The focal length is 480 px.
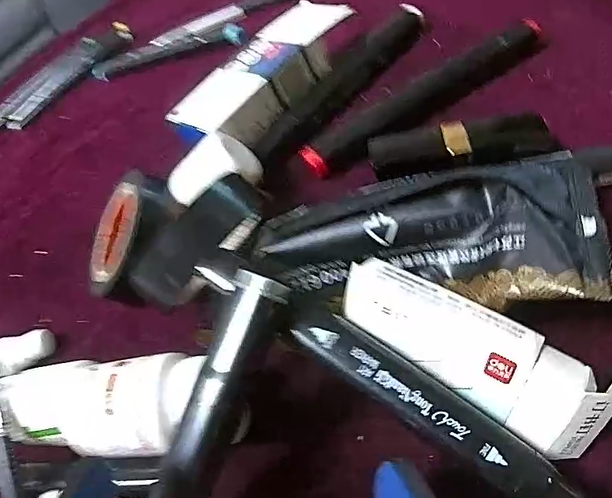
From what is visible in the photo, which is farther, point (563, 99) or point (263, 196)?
point (563, 99)

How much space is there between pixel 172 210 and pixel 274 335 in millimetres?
91

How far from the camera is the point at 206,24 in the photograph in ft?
1.169

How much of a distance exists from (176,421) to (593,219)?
0.143 m

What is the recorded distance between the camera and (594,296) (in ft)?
0.340

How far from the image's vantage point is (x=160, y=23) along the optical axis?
1.377 feet

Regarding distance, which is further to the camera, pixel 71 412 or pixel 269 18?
pixel 269 18

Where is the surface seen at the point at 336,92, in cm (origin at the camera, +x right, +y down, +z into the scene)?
(1.7, -8.0, 23.6)

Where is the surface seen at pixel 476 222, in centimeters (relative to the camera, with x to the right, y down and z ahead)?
(5.0, -0.9, 13.6)

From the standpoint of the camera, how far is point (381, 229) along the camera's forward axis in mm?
146

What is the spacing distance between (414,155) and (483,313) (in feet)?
0.272

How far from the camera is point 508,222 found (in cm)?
12.7

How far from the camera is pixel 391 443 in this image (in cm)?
13.9

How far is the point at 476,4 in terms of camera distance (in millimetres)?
261

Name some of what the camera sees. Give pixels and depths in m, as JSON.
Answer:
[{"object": "white carton", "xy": [467, 354], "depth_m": 0.118}, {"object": "dark pouch", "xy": [501, 219], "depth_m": 0.130}, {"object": "white bottle", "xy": [109, 401], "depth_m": 0.143}]

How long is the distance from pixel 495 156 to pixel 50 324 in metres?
0.230

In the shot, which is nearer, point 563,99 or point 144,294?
point 144,294

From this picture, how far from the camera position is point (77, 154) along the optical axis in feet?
1.081
